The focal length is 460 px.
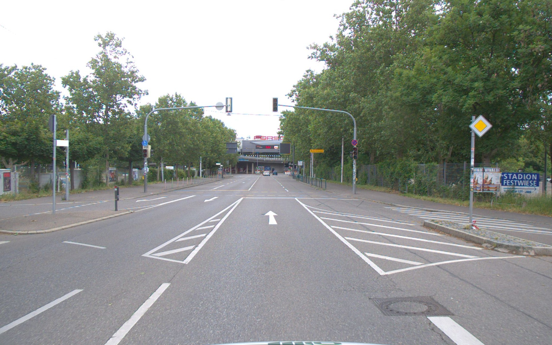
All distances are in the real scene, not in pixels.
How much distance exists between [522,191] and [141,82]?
27.1m

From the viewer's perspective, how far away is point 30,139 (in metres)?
25.3

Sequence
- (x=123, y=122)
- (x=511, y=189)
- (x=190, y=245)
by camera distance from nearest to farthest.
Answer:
(x=190, y=245) < (x=511, y=189) < (x=123, y=122)

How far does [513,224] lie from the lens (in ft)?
52.8

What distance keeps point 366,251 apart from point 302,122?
200ft

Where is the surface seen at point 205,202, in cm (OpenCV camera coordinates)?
(-379, 158, 2337)

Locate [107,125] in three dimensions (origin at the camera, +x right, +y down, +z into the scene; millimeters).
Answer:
(-12909, -3120, 34544)

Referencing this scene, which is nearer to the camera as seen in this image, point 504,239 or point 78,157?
point 504,239

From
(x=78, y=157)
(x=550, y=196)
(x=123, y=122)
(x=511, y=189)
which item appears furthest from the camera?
(x=123, y=122)

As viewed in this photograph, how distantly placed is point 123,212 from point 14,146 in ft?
38.2

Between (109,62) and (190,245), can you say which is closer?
(190,245)

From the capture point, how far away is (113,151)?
3551cm

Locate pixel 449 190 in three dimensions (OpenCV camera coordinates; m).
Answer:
(9.99, 1.18, 27.47)

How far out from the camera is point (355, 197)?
30.5 m

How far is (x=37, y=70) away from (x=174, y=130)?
60.4 ft

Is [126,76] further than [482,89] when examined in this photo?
Yes

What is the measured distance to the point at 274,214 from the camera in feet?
56.0

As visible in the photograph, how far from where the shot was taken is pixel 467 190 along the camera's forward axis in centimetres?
2505

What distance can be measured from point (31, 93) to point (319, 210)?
54336 millimetres

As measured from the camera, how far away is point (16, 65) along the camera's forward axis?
57.1 m

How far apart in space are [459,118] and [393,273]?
1839 centimetres

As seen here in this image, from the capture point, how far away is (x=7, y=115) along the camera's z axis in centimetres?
5655

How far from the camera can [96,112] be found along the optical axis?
1356 inches
